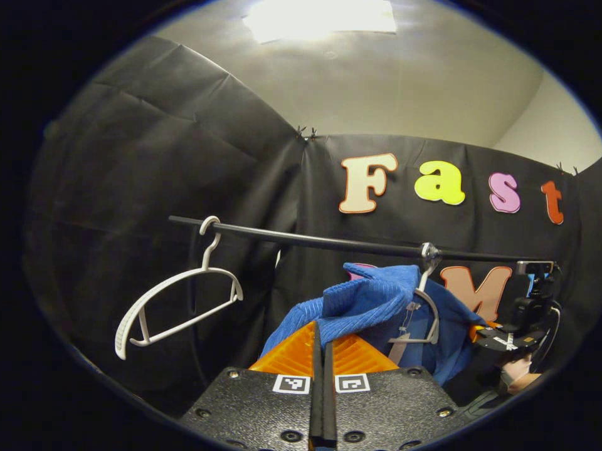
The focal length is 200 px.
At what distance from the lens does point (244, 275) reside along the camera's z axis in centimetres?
72.2

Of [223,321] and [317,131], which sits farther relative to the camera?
[317,131]

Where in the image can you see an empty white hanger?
(176, 307)

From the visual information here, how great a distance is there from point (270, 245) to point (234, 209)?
0.252 metres

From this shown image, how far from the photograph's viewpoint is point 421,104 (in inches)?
32.60

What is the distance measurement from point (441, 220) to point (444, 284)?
0.918ft

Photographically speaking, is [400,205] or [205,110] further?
[400,205]

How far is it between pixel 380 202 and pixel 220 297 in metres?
0.747

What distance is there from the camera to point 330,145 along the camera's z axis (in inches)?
39.17

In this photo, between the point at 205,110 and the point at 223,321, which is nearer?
the point at 205,110

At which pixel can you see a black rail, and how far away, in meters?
[323,242], 0.270 meters

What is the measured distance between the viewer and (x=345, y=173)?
2.945ft

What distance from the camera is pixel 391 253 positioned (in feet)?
0.872

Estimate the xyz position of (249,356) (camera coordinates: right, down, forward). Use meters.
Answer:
(-0.260, 0.686, 0.723)

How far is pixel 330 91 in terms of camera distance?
37.92 inches

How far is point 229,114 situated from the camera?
0.585 m

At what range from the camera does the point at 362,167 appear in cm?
85.1

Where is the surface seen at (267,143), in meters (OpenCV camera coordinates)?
(-0.151, -0.399, 0.787)

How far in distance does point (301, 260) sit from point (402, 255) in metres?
0.651
